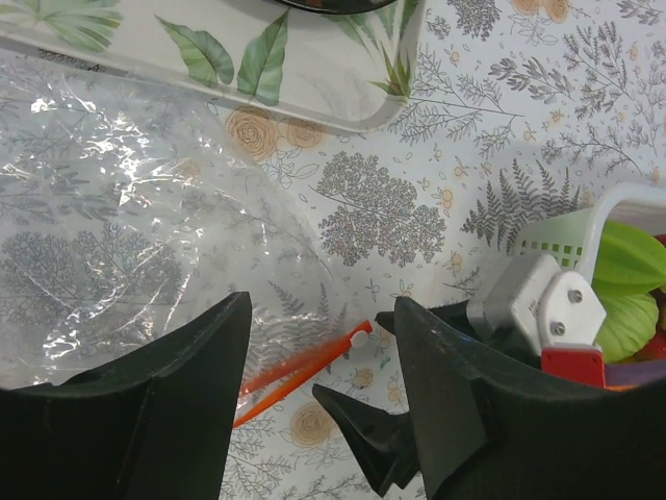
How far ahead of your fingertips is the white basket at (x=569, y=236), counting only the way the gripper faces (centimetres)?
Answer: That'd be 13 centimetres.
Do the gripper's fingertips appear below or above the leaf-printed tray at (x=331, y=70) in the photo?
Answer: In the photo, the gripper's fingertips are below the leaf-printed tray at (x=331, y=70).
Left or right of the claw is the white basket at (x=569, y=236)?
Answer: Right, that's it.
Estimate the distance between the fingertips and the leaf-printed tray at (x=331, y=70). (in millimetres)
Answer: Estimated at 217 millimetres.
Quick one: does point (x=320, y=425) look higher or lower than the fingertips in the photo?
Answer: In the photo, point (x=320, y=425) appears lower than the fingertips.
